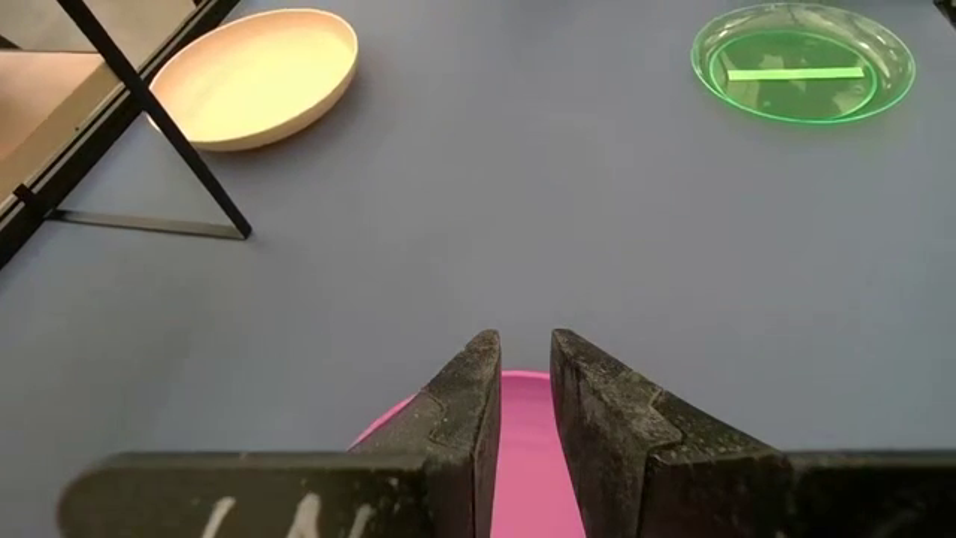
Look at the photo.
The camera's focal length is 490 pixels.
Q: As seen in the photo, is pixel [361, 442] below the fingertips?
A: Yes.
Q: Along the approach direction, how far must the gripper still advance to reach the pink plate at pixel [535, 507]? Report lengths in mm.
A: About 88 millimeters along the axis.
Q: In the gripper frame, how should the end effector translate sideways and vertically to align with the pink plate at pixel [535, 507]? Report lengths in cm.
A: The gripper should go 1.6 centimeters right and 13.4 centimeters down.
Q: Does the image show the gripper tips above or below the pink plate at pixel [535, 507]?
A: The gripper tips appear above the pink plate at pixel [535, 507] in the image.
